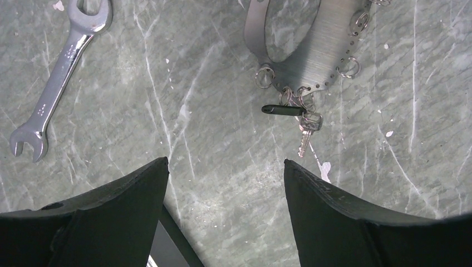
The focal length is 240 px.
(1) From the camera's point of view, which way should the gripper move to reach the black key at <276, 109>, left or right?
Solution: right
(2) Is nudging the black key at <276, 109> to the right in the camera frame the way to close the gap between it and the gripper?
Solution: no
